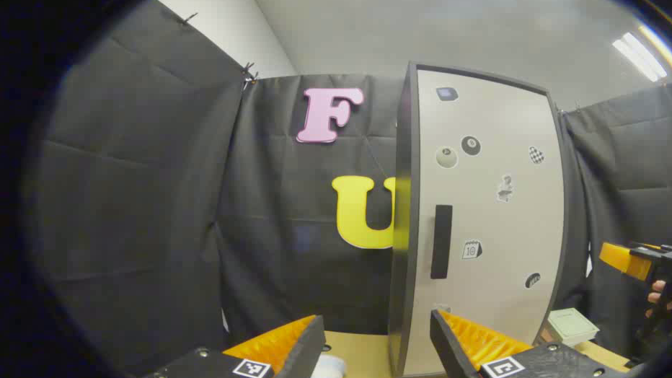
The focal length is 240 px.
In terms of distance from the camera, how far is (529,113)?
392 mm

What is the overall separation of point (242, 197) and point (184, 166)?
326 mm

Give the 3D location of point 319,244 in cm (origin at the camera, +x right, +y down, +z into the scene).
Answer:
(-7.2, 26.1, 93.1)

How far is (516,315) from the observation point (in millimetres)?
336

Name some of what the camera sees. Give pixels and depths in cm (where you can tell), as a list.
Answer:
- small white case (326,374)
- pale green box (572,326)
- tall cabinet (487,226): 38.3 cm

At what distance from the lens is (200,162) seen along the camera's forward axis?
891 mm

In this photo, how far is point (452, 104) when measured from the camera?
43.2cm

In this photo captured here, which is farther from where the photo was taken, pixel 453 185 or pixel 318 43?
pixel 318 43

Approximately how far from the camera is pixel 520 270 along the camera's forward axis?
0.351 metres

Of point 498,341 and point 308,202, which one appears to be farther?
point 308,202

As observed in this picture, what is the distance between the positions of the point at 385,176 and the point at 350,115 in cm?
38.2

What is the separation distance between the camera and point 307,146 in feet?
3.388

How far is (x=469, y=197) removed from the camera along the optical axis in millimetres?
397

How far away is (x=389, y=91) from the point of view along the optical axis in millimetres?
1080

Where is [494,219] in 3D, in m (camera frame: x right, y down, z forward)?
(0.316, 0.068, 0.381)

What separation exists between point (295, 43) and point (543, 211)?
3.219 meters

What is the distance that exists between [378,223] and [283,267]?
1.548 ft

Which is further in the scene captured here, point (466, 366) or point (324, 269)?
point (324, 269)
